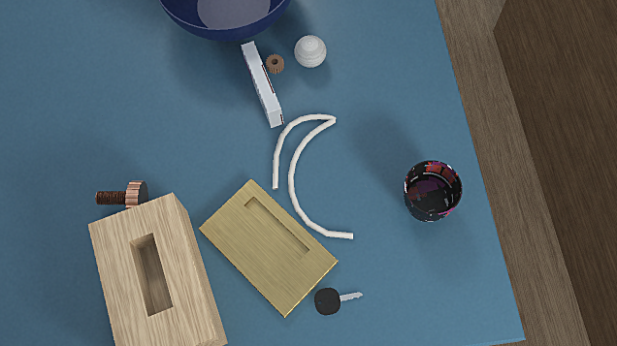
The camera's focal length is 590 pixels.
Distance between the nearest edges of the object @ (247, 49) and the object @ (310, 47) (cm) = 4
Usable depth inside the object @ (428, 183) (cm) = 5
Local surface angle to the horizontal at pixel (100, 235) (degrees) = 0
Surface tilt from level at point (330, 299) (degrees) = 0
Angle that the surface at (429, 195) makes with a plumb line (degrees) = 90
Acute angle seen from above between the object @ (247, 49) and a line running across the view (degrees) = 69
